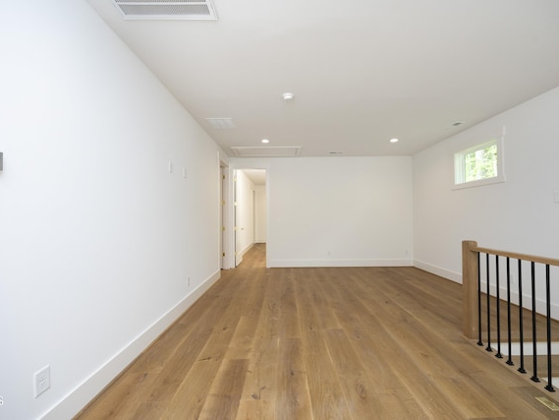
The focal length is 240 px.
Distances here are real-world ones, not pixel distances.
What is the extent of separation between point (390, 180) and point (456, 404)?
4546mm

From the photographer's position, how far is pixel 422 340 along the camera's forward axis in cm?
215

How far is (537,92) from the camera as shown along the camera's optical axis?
2556mm

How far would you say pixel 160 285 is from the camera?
236 centimetres

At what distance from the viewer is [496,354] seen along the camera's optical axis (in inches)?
75.6

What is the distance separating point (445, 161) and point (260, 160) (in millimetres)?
3568

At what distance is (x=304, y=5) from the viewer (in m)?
1.51

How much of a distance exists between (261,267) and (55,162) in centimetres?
448

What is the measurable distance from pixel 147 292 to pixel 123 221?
0.71 metres

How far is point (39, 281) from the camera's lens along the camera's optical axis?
1220 millimetres

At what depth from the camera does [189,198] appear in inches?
121

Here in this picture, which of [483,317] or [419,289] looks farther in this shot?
[419,289]

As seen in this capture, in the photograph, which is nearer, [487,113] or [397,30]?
[397,30]

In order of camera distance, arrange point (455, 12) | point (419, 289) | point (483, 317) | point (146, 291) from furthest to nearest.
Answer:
point (419, 289) → point (483, 317) → point (146, 291) → point (455, 12)

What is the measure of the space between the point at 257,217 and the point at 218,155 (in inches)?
238

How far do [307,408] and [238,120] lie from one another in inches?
124

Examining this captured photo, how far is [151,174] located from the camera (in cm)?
223

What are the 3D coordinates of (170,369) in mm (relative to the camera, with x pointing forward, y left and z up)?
(1817, 812, -1190)

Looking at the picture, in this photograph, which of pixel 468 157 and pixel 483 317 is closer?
pixel 483 317

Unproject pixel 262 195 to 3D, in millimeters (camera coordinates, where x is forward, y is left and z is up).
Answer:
(10344, 700, 640)

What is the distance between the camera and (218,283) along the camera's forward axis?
4.09m

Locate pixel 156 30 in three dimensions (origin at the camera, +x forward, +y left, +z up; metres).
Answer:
(1.73, 0.87, 1.28)

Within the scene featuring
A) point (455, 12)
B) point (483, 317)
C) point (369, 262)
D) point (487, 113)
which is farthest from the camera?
point (369, 262)
